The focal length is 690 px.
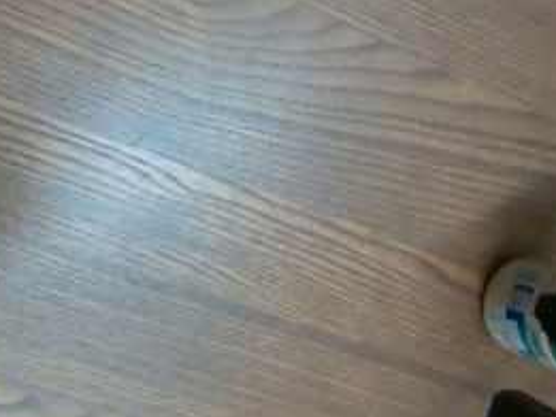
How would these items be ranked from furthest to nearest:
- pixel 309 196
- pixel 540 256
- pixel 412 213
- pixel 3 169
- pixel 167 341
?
pixel 540 256 > pixel 412 213 > pixel 309 196 > pixel 167 341 > pixel 3 169

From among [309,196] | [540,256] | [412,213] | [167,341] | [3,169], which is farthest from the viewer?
[540,256]

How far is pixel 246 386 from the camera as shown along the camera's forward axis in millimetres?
455

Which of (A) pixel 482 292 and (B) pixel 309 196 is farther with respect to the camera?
(A) pixel 482 292

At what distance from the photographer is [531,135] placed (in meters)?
0.522

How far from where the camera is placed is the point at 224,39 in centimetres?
42.8

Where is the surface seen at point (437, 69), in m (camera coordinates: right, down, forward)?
(0.104, -0.094, 0.489)

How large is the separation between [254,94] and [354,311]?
0.160 metres

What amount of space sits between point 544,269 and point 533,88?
0.412ft

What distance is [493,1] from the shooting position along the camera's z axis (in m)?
0.501

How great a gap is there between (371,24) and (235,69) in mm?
99

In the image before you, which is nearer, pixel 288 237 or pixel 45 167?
pixel 45 167

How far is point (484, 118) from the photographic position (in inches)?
19.93

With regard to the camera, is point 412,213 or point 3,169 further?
point 412,213

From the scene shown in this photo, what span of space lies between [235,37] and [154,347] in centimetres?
20.0

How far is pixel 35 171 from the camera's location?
15.32 inches

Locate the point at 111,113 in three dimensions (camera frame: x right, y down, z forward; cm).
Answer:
(-10.0, -5.7, 40.4)

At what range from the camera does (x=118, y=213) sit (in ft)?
1.349

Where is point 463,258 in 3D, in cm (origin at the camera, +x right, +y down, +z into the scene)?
(12.3, 3.4, 51.0)

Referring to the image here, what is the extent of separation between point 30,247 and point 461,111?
0.301m

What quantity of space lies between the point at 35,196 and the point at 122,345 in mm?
107

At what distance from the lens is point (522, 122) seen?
51.9 cm

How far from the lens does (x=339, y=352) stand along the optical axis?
479 mm
